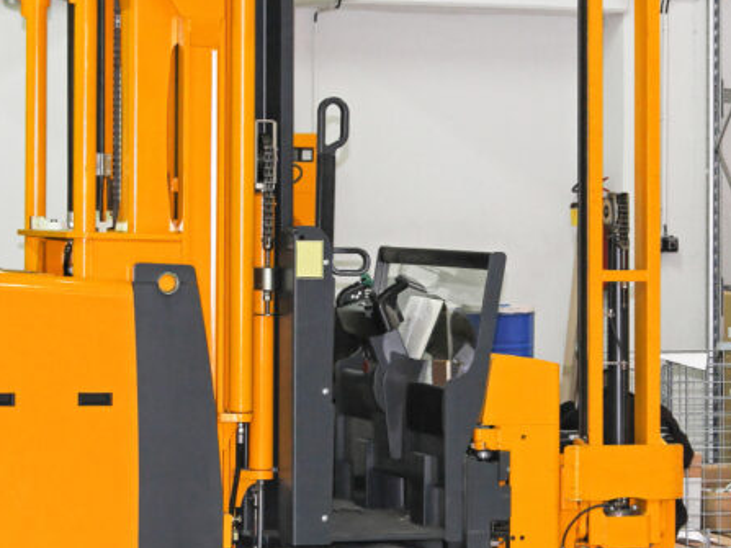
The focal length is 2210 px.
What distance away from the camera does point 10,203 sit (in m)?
13.6

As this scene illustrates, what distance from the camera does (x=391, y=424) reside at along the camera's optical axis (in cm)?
878

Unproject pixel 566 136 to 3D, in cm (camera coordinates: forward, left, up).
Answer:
(1459, -133, 91)

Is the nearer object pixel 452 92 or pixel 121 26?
pixel 121 26

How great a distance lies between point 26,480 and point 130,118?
1.37m

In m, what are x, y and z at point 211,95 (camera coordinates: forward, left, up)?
(8.18, 0.56, 0.66)

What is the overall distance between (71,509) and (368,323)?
1588 mm

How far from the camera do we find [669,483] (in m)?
8.49

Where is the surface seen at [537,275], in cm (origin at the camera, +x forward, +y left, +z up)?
(1448, -113, -1)

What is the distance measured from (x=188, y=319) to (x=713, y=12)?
22.1 feet

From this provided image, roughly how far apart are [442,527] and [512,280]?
611 centimetres

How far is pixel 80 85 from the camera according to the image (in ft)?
27.0

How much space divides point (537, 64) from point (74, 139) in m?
6.66

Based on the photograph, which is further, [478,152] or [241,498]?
[478,152]

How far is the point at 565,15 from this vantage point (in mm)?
14517

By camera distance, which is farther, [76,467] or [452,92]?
[452,92]

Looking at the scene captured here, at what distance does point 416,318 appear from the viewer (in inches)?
344

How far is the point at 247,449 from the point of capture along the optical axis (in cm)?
825

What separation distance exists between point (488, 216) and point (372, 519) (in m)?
6.04

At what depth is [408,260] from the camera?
9.01m

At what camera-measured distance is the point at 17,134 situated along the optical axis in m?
13.6
